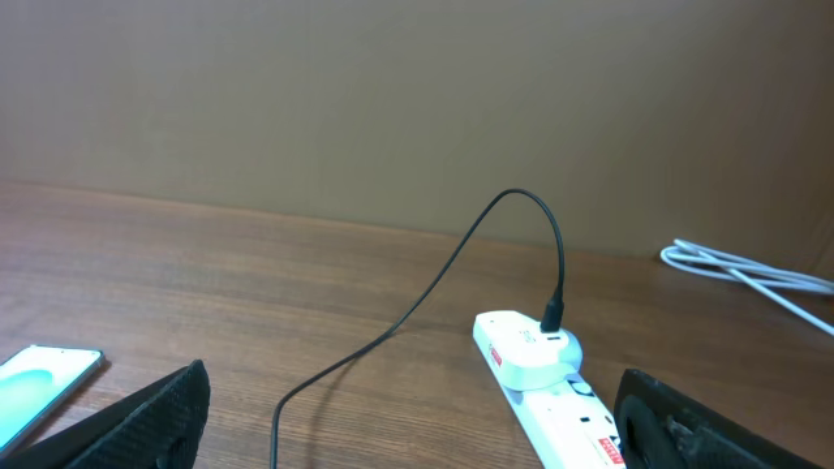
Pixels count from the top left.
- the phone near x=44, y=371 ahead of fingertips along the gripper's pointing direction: 18 cm
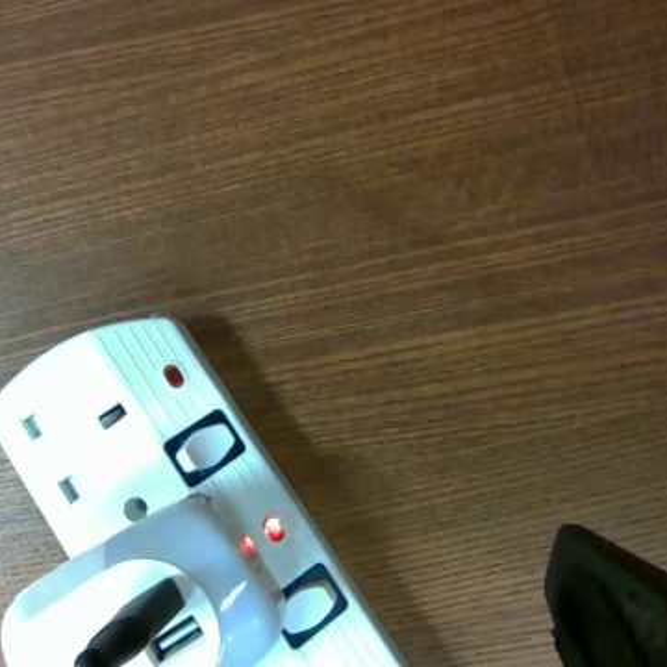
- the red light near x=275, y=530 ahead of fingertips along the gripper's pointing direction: 6 cm
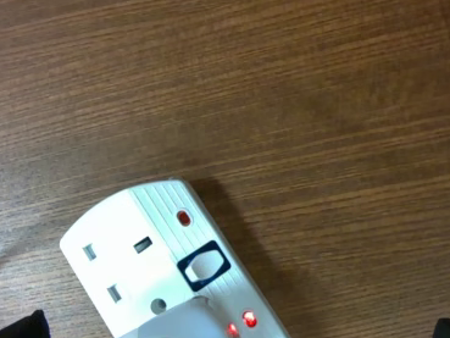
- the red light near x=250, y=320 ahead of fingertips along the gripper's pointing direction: 6 cm
